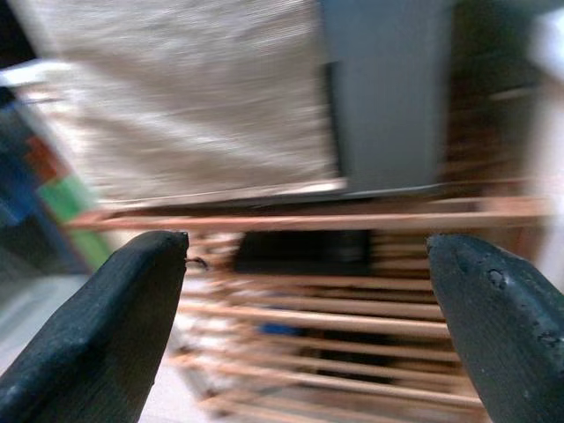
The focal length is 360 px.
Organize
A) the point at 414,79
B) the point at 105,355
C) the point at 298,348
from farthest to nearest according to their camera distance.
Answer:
the point at 298,348, the point at 414,79, the point at 105,355

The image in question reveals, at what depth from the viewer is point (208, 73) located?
347 mm

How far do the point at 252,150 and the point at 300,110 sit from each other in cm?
7.0

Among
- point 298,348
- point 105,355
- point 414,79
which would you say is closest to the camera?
point 105,355

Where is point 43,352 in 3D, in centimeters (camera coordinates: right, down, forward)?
(-3.7, 2.3, 5.5)

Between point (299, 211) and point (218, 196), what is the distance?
100mm

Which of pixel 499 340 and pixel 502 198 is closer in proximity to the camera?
pixel 499 340

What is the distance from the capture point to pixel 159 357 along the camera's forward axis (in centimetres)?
8.3

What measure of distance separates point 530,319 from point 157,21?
0.368 m

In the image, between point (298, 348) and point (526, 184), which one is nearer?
point (526, 184)

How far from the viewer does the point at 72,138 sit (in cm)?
44.2

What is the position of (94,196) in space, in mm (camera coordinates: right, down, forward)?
(-262, -16, 496)

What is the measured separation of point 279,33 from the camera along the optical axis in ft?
1.024

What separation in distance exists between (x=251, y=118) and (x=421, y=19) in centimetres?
17.7

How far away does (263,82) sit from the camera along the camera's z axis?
1.118 ft

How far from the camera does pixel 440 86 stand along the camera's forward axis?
32.5cm

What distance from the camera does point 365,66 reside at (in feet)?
1.054

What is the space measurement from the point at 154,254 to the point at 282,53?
0.288 metres

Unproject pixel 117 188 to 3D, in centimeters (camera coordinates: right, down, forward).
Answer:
(-21.8, -2.6, 47.3)

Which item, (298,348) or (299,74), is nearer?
(299,74)

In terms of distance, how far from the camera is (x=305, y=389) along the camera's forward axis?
86.6 centimetres

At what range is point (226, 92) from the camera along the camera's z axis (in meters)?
0.354
